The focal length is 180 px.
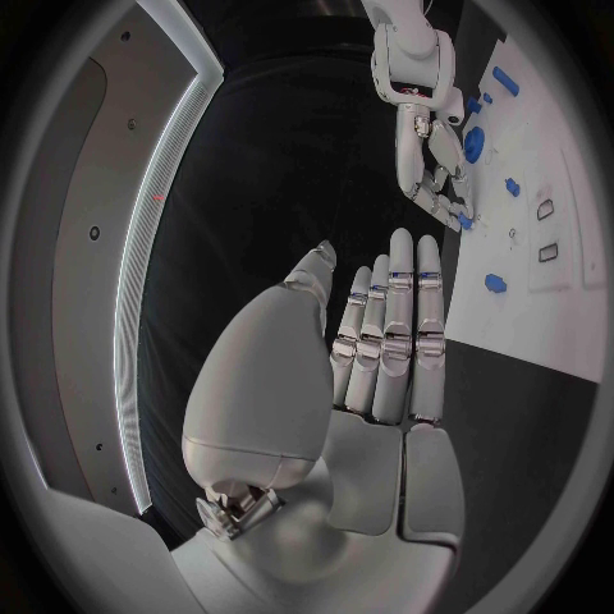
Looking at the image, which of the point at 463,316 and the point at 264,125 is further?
the point at 264,125

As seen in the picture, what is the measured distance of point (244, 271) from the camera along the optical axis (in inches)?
27.98

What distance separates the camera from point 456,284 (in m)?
0.227

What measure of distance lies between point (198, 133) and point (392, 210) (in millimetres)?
1579

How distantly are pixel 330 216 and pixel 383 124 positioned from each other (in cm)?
45.1

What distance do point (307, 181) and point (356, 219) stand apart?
0.827ft

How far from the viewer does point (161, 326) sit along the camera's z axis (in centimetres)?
86.9

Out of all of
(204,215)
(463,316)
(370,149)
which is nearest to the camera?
(463,316)

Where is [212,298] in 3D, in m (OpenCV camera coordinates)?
(-0.462, -0.033, 0.753)

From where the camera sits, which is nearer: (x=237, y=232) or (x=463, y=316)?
(x=463, y=316)

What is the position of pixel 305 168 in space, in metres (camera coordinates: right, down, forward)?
(-0.020, -0.483, 0.661)

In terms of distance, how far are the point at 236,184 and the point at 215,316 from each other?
0.551 m

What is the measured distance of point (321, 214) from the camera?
626 millimetres

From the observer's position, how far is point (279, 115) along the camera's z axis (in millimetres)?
733

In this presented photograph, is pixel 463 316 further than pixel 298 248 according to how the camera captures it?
No

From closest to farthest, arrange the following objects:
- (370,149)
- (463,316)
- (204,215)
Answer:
(463,316), (370,149), (204,215)

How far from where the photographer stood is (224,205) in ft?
2.571

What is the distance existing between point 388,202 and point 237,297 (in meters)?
0.686

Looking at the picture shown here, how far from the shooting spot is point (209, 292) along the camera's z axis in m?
0.763

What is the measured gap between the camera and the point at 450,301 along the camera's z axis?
0.236 metres

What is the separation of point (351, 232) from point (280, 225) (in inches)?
11.19

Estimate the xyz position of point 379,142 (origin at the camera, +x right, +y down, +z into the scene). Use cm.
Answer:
(29.3, -55.5, 56.8)

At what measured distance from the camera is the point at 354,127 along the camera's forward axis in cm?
60.1
